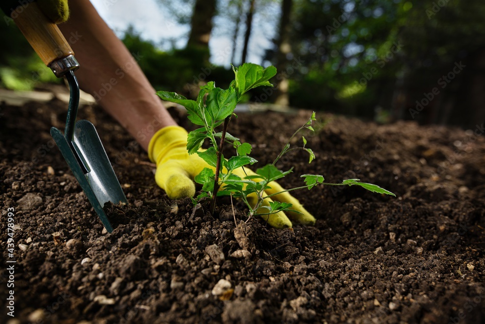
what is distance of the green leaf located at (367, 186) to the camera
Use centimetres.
29.2
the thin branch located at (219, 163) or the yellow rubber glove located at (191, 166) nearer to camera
thin branch
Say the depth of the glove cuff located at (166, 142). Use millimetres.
466
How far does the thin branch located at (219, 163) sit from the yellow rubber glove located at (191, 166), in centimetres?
12.4
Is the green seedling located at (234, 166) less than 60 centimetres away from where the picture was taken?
yes
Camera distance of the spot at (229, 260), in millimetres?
300
